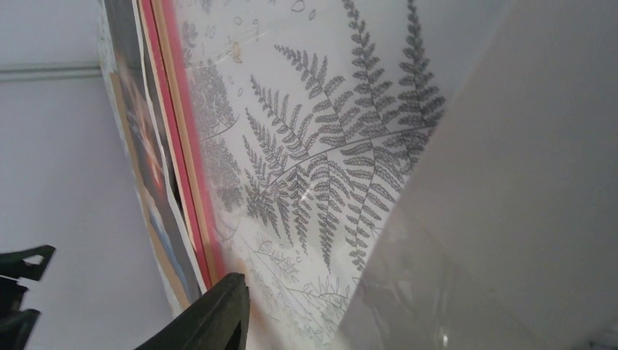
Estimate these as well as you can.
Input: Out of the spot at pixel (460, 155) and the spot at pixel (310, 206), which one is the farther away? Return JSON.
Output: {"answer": "spot at pixel (310, 206)"}
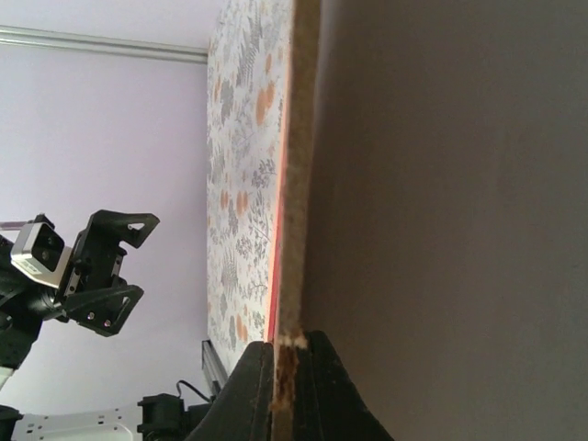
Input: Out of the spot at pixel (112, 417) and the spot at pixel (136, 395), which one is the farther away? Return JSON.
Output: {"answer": "spot at pixel (136, 395)"}
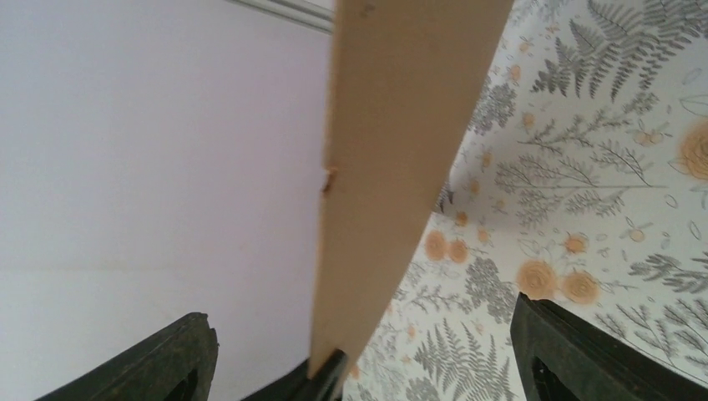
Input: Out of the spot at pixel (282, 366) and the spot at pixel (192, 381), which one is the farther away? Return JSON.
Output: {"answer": "spot at pixel (282, 366)"}
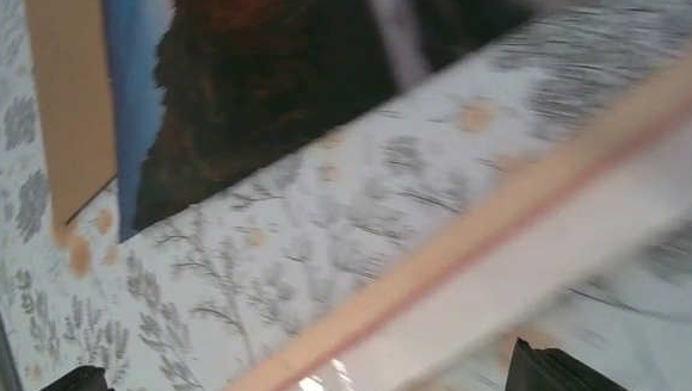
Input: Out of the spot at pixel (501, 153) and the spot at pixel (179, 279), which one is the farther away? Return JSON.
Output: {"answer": "spot at pixel (179, 279)"}
